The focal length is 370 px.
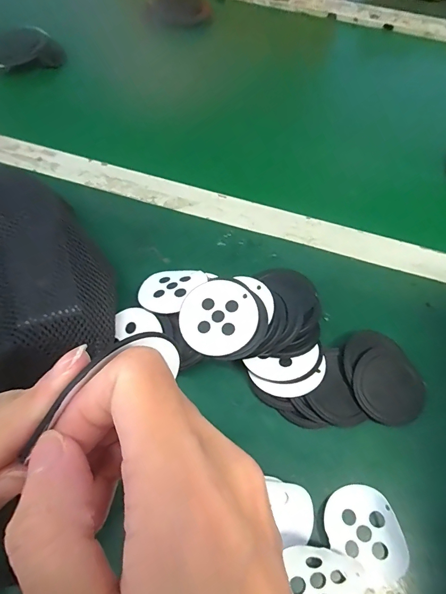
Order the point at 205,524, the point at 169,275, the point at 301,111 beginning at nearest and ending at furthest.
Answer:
the point at 205,524, the point at 169,275, the point at 301,111

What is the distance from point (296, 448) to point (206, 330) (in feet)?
0.378

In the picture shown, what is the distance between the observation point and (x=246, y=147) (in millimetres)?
766

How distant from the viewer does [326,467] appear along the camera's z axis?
0.272 m

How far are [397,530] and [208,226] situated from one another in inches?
11.77

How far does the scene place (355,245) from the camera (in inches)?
14.57

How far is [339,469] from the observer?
0.894ft

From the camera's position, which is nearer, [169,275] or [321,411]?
[321,411]

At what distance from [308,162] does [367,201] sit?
16.5 cm

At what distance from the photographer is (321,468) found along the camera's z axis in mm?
271

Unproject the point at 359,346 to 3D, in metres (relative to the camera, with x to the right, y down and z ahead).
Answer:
(0.113, 0.042, 0.304)

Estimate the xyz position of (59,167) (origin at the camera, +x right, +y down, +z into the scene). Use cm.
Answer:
(-17.9, -14.1, 40.7)

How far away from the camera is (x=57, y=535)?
0.248 ft

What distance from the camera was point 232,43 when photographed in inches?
24.55

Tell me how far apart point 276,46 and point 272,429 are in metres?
0.618

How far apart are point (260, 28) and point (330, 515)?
0.679 meters

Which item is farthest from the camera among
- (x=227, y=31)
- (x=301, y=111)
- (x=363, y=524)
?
(x=301, y=111)

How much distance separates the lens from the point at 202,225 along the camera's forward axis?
377 millimetres

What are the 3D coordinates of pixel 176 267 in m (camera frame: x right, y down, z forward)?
(-0.045, -0.027, 0.350)

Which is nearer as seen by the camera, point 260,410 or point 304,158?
point 260,410

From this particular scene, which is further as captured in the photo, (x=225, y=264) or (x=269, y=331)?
(x=225, y=264)

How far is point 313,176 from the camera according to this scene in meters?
0.813

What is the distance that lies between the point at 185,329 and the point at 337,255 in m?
0.175
